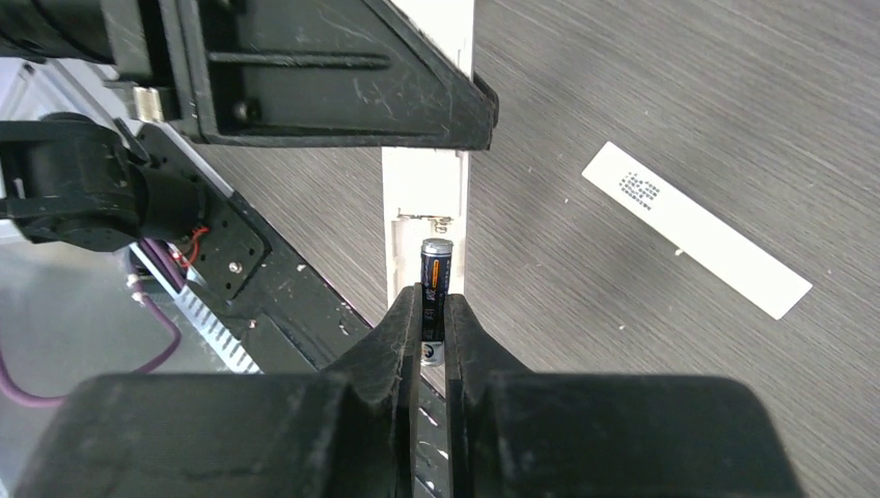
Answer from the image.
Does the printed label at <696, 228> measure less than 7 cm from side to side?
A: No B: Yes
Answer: B
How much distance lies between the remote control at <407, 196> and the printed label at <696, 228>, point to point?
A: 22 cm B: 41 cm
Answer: A
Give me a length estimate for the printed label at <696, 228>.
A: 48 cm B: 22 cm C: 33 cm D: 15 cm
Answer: D
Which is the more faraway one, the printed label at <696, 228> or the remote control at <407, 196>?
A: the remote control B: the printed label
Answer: B
